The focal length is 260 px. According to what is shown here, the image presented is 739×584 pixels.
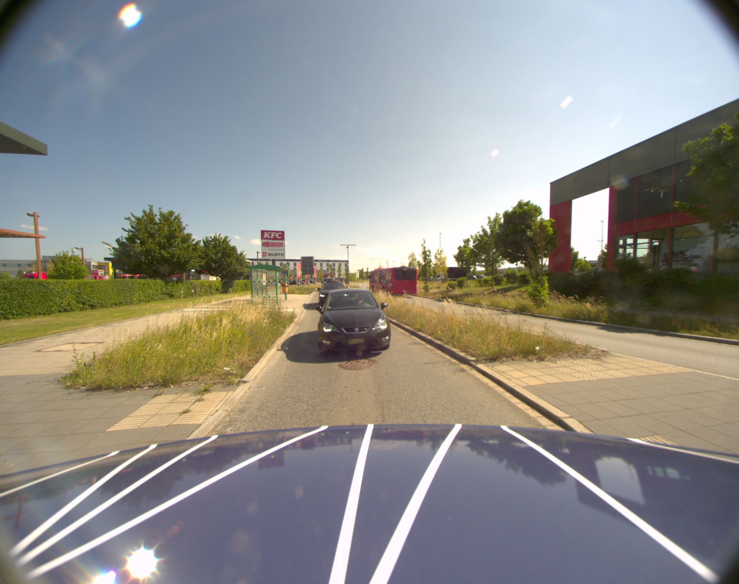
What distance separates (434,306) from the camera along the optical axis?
1789 cm

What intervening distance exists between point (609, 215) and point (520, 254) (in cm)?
827

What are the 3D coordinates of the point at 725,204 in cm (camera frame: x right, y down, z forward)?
(1503, -382, 1099)

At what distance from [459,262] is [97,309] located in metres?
32.6

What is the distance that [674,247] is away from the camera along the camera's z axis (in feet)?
63.2

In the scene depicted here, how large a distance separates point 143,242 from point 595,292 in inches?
1178

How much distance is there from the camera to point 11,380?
14.4 ft

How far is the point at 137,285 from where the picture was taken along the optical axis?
595 inches

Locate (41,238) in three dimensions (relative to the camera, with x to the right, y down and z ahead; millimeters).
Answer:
(-18724, -3210, 14756)

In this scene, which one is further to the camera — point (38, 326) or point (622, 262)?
point (622, 262)

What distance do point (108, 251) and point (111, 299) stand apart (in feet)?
20.0

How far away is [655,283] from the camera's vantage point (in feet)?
48.0

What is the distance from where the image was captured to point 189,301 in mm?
17859

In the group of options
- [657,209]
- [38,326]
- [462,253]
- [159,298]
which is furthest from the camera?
[462,253]

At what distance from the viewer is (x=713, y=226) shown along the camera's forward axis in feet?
41.8

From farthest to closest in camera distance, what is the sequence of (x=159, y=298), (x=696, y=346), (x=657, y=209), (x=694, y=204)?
1. (x=657, y=209)
2. (x=159, y=298)
3. (x=694, y=204)
4. (x=696, y=346)

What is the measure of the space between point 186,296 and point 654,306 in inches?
1184

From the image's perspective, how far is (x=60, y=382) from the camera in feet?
14.3

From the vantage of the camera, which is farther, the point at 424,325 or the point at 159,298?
the point at 159,298

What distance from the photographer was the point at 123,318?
34.8 ft

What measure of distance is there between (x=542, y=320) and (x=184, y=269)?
74.0ft

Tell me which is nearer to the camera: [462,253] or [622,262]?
[622,262]

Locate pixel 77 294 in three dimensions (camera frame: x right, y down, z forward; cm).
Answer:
(-1291, -1, 1141)
